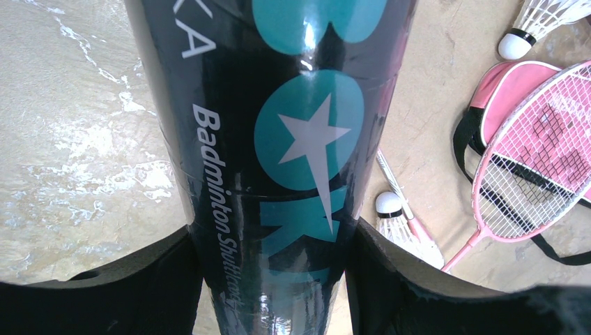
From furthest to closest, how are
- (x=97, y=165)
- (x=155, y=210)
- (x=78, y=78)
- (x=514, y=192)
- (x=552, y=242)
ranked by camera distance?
(x=552, y=242) > (x=514, y=192) > (x=155, y=210) > (x=97, y=165) > (x=78, y=78)

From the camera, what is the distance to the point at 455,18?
27.9 centimetres

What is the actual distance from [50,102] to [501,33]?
1.309 ft

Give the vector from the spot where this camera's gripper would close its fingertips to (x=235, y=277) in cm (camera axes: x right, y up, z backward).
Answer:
(-1.3, -1.0, 5.1)

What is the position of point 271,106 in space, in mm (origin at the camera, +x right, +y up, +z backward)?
(-6, 14, -64)

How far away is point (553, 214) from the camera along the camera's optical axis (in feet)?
1.31

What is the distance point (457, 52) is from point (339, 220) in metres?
0.28

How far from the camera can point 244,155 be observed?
7.1 cm

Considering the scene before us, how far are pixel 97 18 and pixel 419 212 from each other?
0.35 metres

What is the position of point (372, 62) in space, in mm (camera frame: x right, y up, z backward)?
(16, 24, -66)

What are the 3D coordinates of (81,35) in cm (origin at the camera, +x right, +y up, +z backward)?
(-14.3, 8.8, -19.4)

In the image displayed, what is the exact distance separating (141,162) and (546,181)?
17.90 inches

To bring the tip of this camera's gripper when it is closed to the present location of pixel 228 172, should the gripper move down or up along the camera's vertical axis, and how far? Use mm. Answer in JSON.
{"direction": "up", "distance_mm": 25}

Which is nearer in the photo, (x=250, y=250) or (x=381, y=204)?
(x=250, y=250)

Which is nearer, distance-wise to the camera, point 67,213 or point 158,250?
point 158,250

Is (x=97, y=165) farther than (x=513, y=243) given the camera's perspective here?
No

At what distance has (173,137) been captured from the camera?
0.251ft

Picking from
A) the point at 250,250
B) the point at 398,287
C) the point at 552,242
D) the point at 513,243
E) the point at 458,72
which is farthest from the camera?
the point at 552,242

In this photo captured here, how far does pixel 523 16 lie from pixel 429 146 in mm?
147

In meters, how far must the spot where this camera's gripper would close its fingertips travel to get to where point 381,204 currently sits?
0.20

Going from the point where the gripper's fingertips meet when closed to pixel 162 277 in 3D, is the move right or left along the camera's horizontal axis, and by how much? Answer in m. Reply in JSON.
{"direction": "left", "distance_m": 0.026}

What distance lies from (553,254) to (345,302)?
0.57m

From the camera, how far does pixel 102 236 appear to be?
0.805 feet

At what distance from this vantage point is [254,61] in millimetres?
58

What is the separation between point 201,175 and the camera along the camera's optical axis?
3.04 inches

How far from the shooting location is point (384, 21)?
0.06 metres

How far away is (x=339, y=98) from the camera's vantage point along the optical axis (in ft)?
0.22
